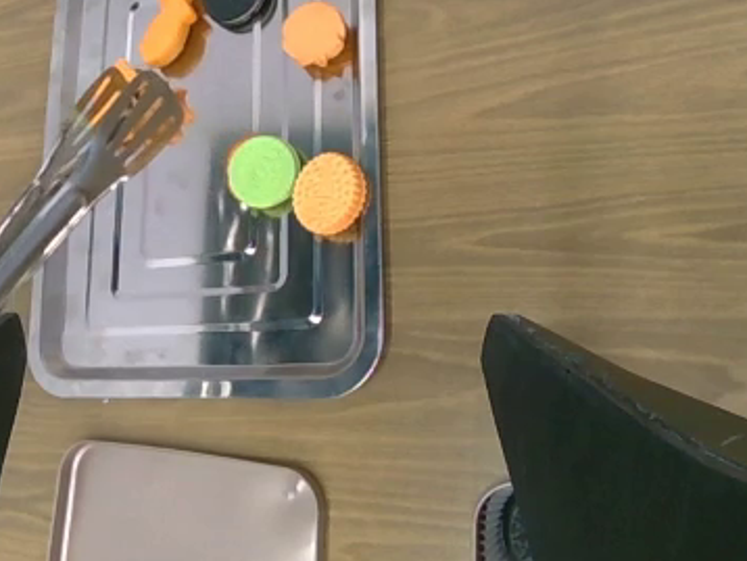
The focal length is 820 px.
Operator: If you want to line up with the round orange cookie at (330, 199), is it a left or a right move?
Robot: Right
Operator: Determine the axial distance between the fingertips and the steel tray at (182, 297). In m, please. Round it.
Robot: About 0.22m
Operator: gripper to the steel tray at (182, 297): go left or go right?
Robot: Left
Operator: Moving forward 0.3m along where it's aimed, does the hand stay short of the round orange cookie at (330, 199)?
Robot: No
